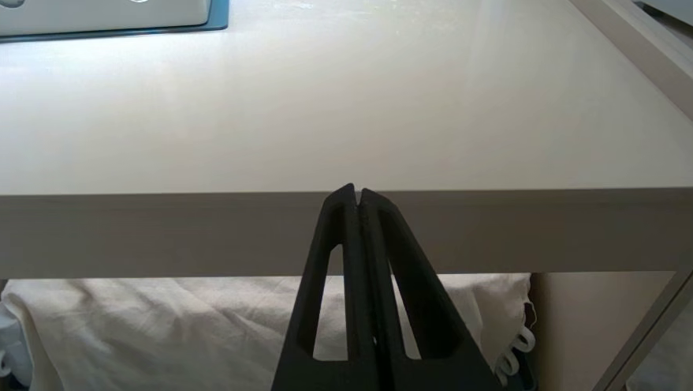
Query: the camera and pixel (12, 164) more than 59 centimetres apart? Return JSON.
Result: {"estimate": false}
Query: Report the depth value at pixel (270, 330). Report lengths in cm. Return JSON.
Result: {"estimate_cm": 68.4}
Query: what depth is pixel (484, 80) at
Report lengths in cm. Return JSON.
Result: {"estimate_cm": 51.2}
